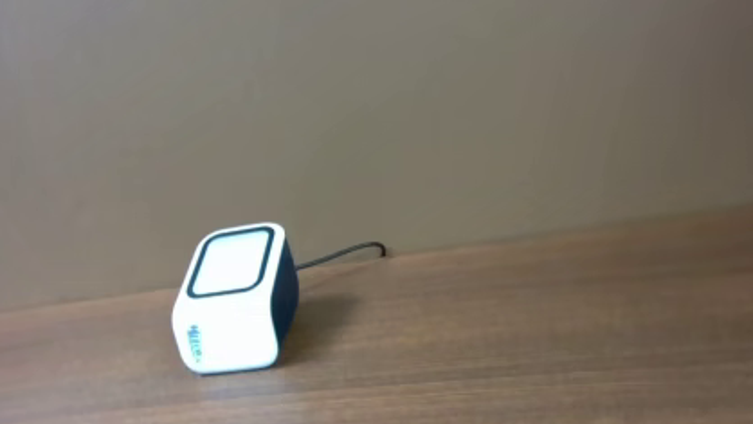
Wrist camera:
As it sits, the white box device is 85 millimetres tall.
